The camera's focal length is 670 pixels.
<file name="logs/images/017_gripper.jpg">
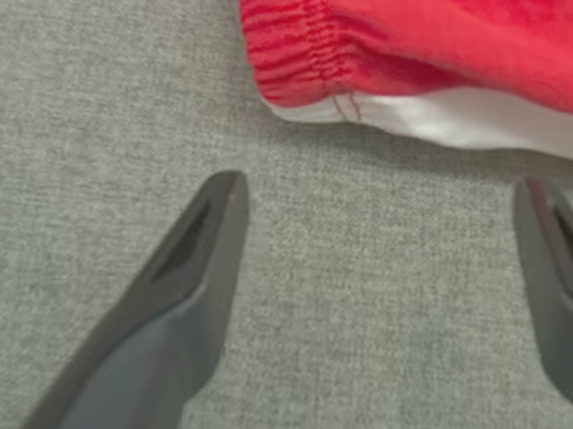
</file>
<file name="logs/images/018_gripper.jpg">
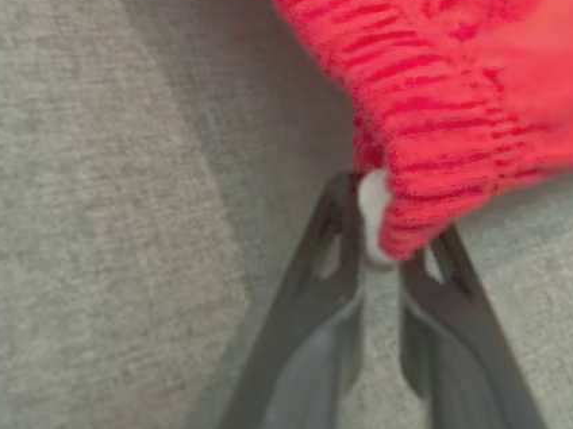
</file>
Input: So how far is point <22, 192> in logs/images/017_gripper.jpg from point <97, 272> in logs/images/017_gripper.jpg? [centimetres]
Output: approx. 2.1 cm
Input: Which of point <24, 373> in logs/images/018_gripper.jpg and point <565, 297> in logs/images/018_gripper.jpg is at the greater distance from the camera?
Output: point <565, 297> in logs/images/018_gripper.jpg
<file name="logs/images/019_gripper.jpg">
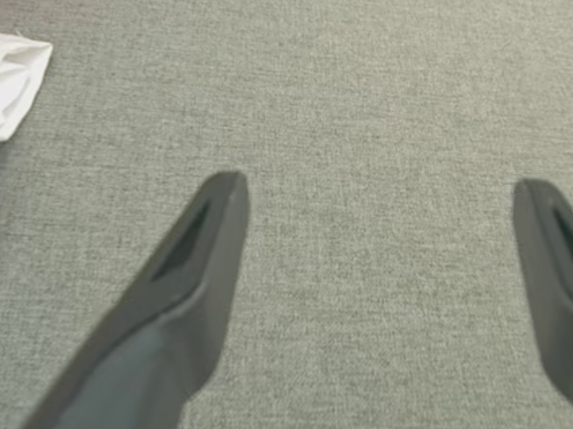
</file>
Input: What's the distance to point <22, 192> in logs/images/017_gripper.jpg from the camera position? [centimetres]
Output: approx. 13.0 cm
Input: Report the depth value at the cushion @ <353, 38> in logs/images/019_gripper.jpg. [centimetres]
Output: approx. 26.8 cm
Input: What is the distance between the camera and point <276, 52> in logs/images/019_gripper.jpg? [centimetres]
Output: approx. 25.7 cm
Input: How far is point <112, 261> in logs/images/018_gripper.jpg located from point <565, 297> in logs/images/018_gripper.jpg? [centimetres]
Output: approx. 8.4 cm
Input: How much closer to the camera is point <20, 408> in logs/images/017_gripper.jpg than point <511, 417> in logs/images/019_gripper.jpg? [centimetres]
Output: 5.8 cm
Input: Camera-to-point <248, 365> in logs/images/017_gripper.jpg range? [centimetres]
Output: approx. 12.5 cm
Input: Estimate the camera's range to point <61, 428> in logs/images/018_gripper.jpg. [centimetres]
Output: approx. 8.6 cm
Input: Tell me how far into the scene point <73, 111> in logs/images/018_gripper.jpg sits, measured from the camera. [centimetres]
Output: approx. 10.1 cm
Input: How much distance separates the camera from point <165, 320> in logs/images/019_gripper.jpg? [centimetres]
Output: approx. 7.8 cm
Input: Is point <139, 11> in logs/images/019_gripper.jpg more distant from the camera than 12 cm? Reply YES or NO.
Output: YES
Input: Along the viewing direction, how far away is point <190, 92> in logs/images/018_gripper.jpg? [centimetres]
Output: approx. 10.9 cm
